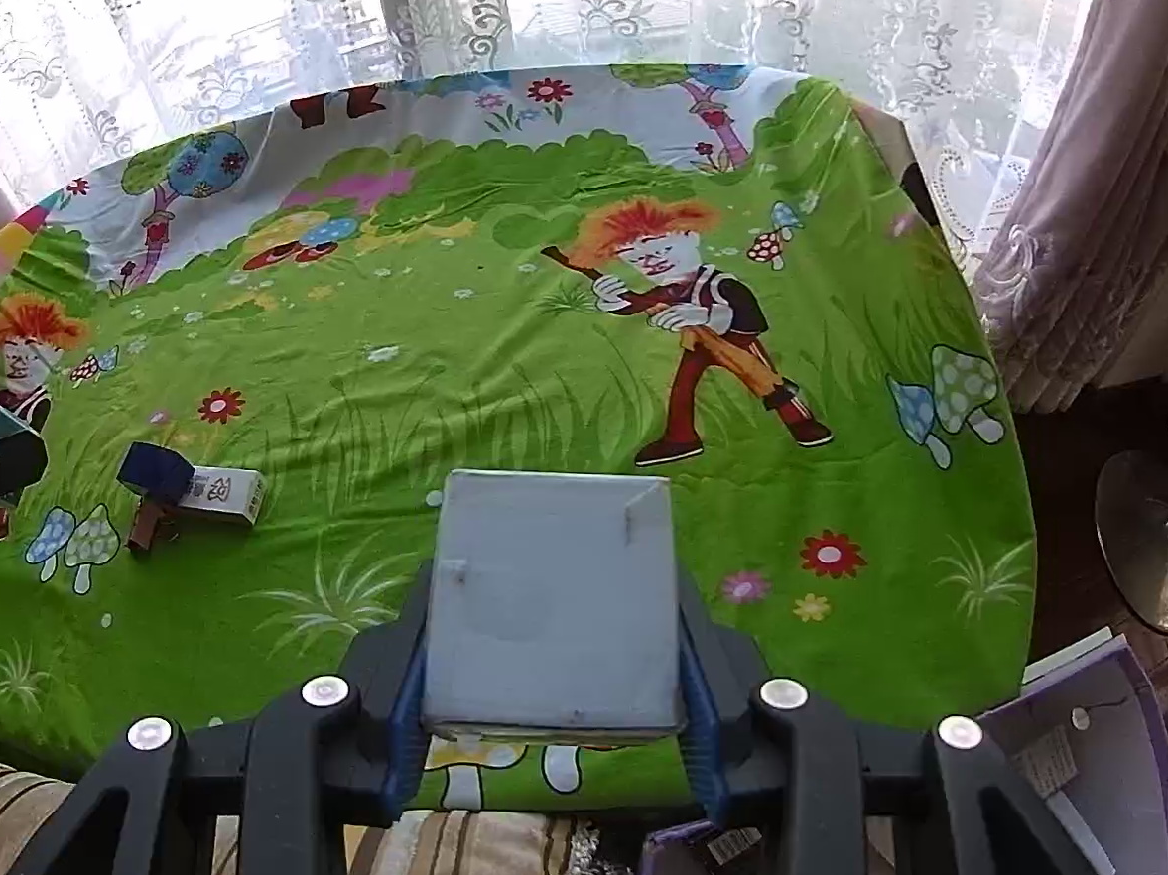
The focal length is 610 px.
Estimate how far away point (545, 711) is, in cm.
8.4
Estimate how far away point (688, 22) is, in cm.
56.5
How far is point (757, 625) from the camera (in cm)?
27.3
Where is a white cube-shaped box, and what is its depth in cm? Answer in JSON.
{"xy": [552, 591], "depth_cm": 9.4}
